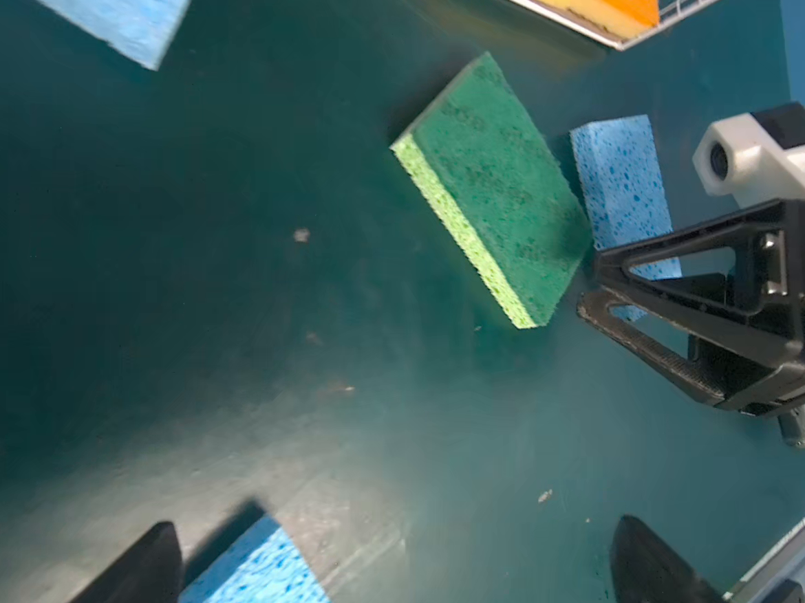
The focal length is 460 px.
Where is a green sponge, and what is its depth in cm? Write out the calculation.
Location: (475, 157)
Edge pixels: (437, 97), (567, 285)
Size in pixels = sqrt((567 - 437)^2 + (285 - 97)^2) = 229 px
Real size: about 11.6 cm
Depth = focal length * real size / size in pixels = 460 * 11.6 / 229 = 23.3 cm
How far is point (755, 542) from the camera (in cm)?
39.3
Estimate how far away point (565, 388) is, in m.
0.268
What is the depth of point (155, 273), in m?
0.154
